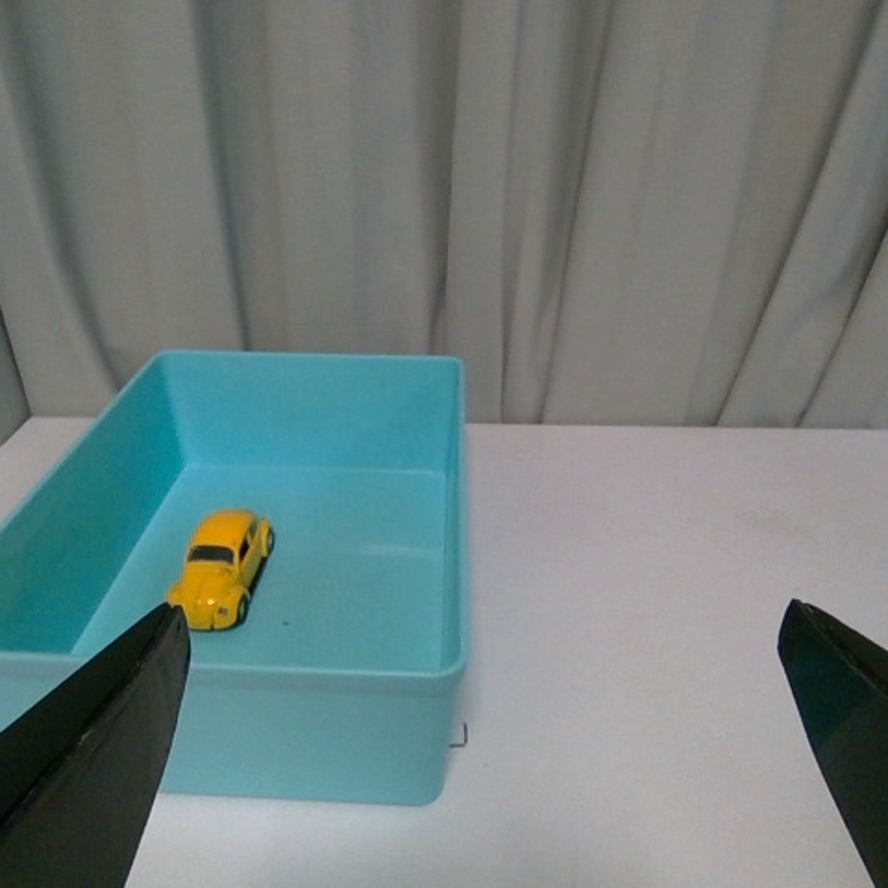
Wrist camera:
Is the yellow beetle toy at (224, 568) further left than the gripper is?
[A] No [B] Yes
[B]
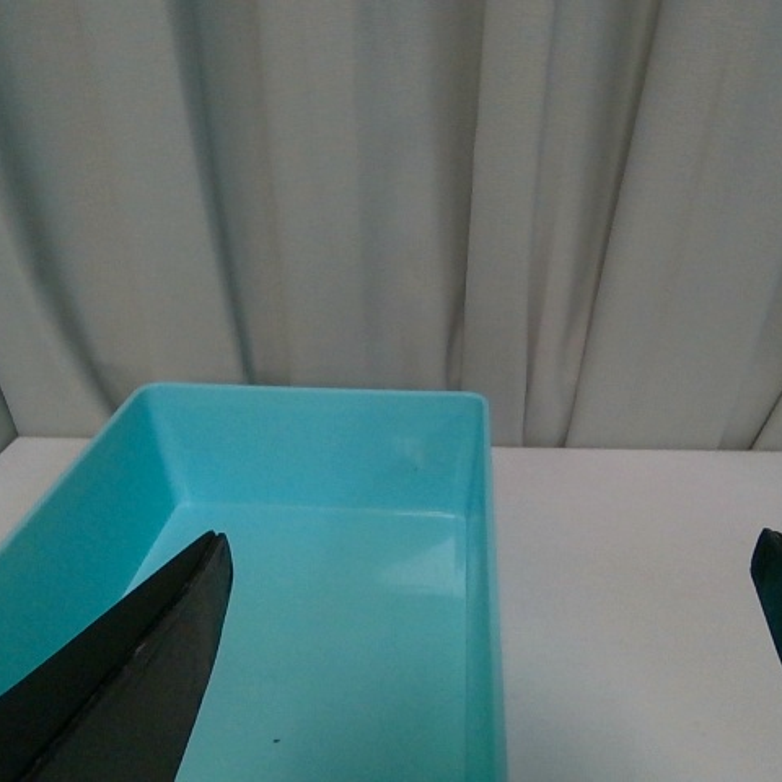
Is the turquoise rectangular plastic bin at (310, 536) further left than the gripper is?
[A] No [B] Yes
[B]
